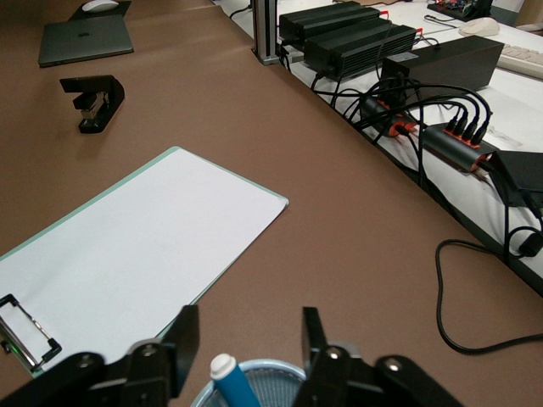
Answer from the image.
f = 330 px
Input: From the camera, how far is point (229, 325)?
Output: 31.2 cm
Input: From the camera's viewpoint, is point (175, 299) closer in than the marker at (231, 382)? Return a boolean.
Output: False
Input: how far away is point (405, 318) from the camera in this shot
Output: 31.4 cm
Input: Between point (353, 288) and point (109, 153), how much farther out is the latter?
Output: 17.4 cm
